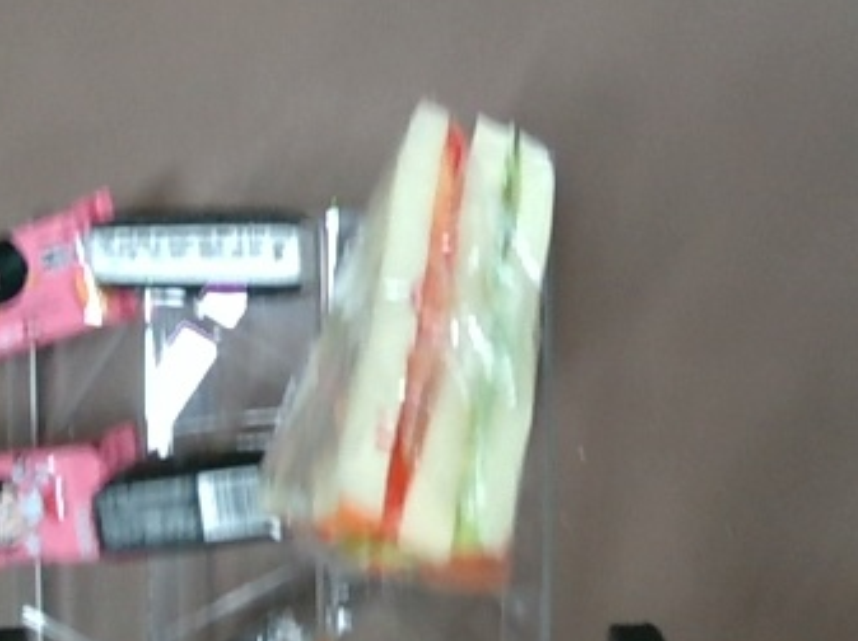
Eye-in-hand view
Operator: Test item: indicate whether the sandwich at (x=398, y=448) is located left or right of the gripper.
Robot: Hmm, right.
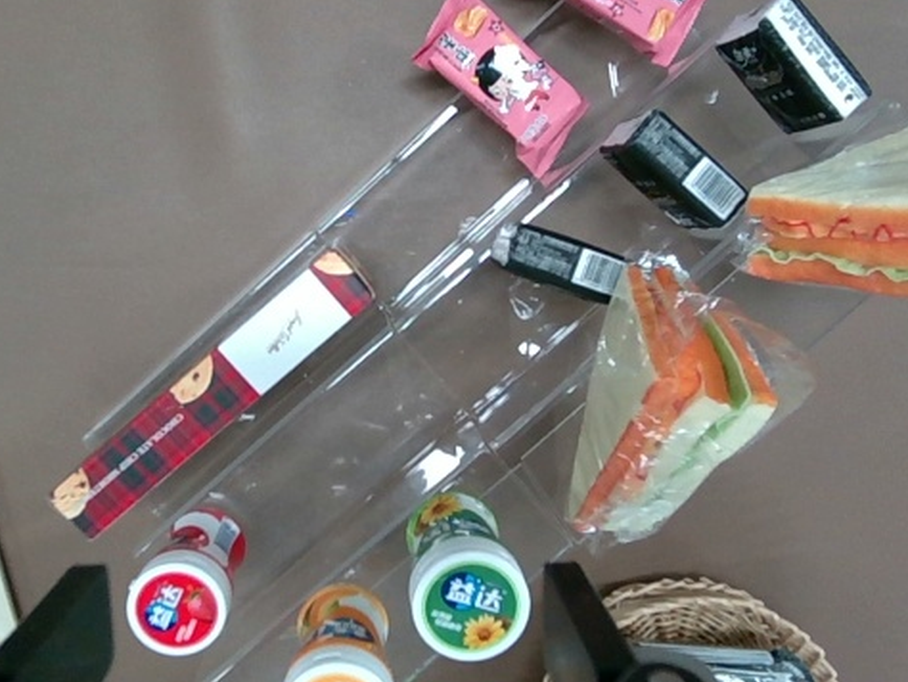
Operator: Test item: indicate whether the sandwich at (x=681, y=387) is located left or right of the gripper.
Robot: Hmm, right.
